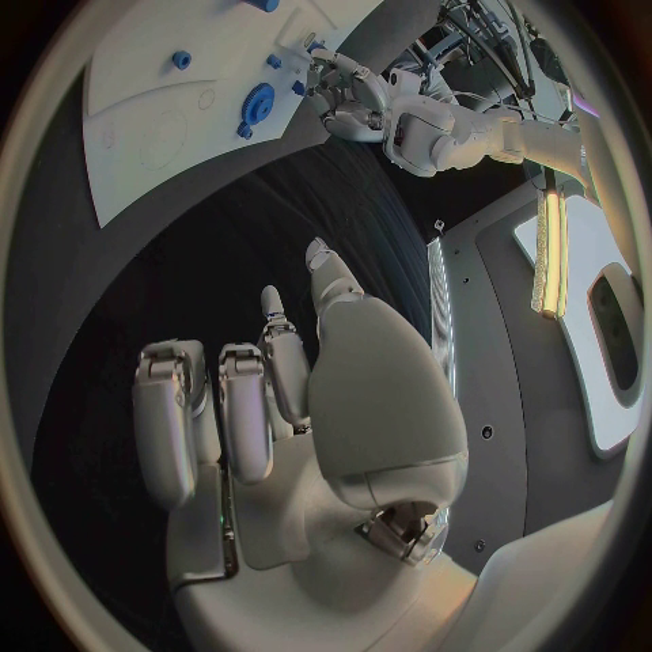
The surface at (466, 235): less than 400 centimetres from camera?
Yes
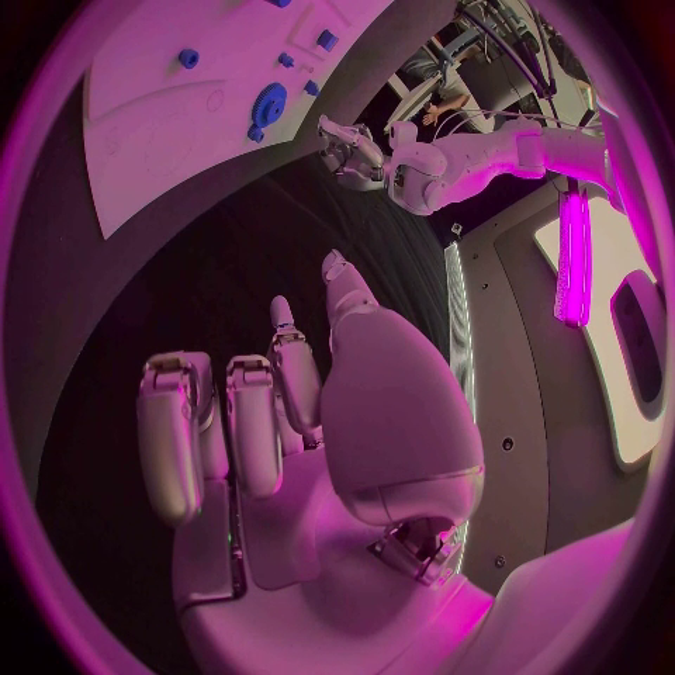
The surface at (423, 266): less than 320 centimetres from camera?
Yes
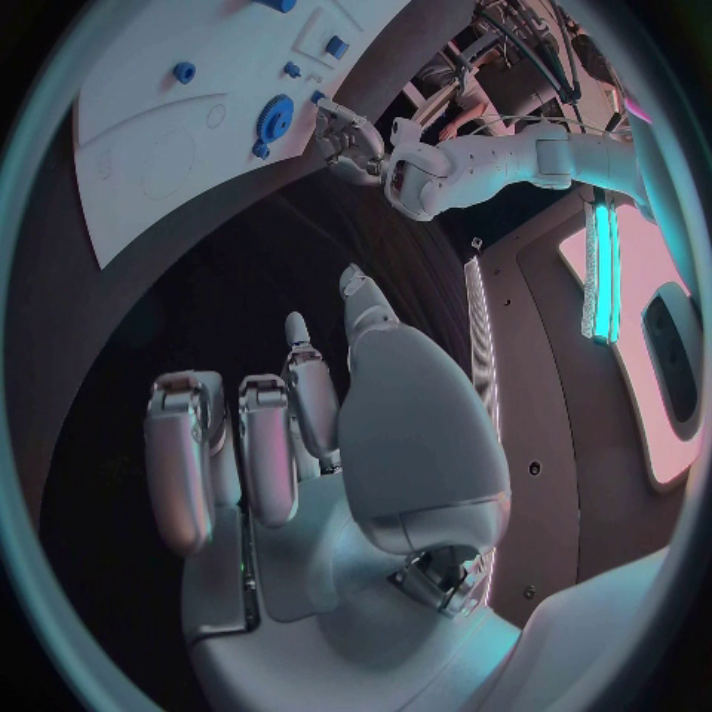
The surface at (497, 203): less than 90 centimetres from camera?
No
